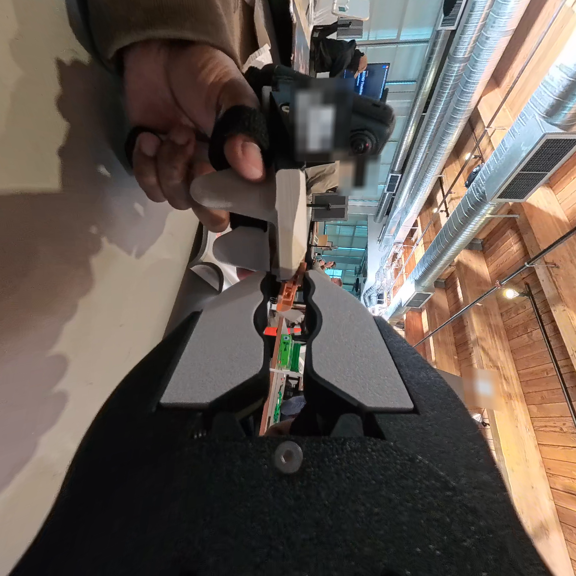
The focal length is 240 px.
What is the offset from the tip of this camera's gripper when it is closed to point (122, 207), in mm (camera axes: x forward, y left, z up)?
(39, 125, 53)

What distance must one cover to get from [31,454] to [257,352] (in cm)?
16.6

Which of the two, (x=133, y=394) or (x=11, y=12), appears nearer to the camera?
(x=133, y=394)

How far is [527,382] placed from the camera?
9.372ft

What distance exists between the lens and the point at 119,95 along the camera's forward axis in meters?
0.173

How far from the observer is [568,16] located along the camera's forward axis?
2.621 meters

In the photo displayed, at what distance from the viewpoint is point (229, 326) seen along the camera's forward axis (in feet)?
0.289

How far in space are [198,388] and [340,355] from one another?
43mm

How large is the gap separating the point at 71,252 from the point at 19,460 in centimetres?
11.8

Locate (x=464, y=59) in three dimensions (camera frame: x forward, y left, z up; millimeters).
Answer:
(3869, -2822, 3653)

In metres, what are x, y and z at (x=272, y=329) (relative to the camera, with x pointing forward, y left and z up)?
(3.347, 0.214, -0.580)

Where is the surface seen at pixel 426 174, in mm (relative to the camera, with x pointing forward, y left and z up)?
(4904, -2809, 2304)

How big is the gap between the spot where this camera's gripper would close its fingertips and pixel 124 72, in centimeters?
17.5

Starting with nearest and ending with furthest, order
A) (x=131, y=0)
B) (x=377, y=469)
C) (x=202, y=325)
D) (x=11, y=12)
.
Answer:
(x=377, y=469), (x=202, y=325), (x=11, y=12), (x=131, y=0)

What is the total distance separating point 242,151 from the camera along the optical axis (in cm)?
11.9

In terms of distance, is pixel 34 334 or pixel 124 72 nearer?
pixel 34 334

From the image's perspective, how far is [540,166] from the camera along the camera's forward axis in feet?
6.945

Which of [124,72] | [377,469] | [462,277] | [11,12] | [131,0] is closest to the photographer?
[377,469]

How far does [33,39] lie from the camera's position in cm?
12.2

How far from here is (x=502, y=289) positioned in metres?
3.365

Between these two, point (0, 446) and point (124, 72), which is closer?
point (0, 446)

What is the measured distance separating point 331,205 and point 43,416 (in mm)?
2129

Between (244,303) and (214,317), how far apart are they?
13 millimetres

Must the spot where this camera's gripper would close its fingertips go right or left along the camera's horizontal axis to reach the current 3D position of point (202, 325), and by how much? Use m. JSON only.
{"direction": "left", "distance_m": 0.031}

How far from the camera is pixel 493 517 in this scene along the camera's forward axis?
0.046 m

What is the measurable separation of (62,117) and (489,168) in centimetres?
348.1

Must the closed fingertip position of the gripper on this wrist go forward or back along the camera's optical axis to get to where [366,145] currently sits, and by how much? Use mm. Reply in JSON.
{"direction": "forward", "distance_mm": 51}
